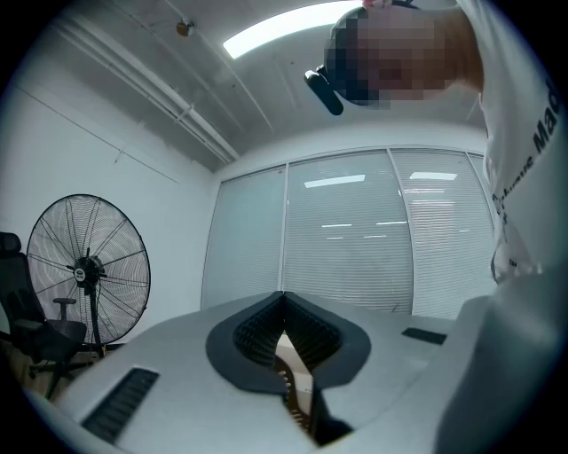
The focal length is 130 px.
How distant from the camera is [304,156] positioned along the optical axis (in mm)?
1410

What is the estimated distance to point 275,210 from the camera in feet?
4.496

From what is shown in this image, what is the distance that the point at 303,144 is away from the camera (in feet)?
4.897

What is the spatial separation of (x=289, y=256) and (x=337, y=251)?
0.416 m

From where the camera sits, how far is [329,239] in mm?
1091

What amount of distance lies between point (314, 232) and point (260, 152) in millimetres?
1397

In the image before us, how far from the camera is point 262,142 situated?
180.8cm

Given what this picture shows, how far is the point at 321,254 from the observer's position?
1.083 metres

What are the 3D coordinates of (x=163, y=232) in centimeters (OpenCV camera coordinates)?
(-139.2, 8.1, 123.6)

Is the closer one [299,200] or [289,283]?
[289,283]

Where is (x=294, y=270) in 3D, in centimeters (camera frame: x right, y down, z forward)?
(8.2, 39.2, 112.6)

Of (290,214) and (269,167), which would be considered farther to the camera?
(269,167)

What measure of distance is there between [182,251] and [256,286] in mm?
1055

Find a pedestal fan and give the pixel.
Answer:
(86,265)

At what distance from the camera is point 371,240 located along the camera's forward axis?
3.153 ft

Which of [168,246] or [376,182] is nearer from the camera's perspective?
[376,182]

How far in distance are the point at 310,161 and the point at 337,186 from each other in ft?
1.480

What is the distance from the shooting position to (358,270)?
37.00 inches
